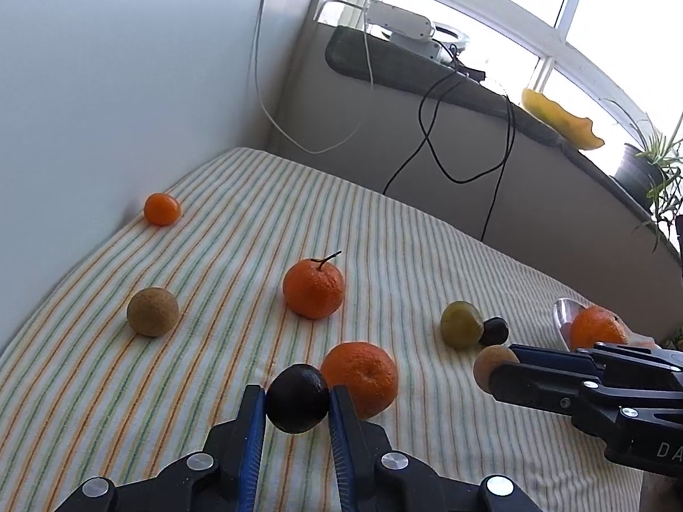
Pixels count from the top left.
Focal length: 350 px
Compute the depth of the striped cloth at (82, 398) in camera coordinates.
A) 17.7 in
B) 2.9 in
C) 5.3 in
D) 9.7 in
C)

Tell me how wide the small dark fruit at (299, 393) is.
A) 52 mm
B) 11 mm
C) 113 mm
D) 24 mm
D)

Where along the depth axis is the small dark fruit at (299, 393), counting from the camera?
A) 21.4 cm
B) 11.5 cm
B)

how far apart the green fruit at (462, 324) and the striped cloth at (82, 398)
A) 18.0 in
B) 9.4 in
B)

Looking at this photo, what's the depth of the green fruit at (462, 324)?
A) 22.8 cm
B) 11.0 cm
A)

